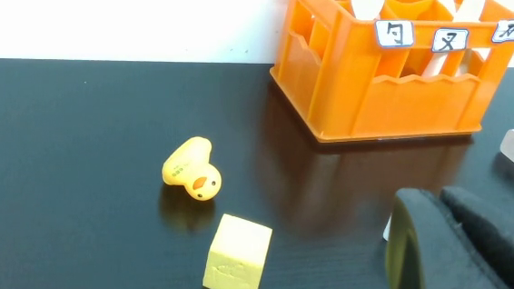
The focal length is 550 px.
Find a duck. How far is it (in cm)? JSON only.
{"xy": [192, 170], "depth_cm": 44.3}
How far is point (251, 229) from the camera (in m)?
0.386
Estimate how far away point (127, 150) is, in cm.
49.7
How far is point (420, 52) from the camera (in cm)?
54.1
